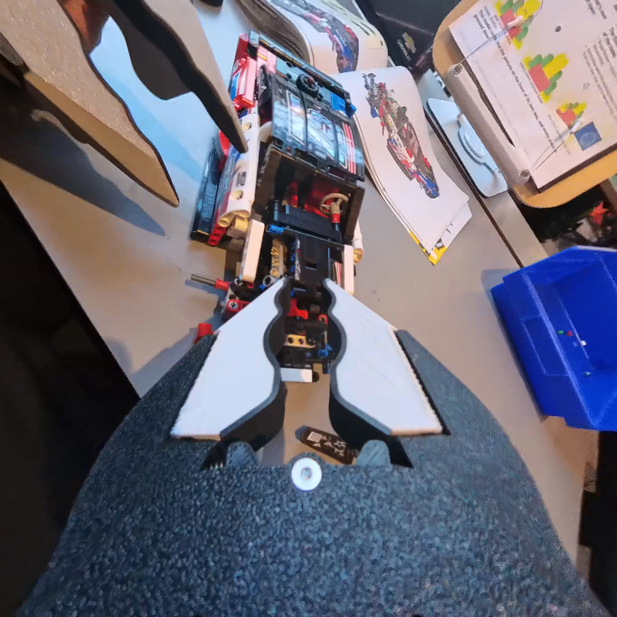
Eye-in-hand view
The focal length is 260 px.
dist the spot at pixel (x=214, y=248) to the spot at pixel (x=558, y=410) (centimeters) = 45
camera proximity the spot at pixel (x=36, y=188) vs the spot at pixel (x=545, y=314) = spot at pixel (x=36, y=188)
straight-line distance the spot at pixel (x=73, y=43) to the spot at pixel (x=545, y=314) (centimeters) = 47
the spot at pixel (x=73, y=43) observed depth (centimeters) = 10
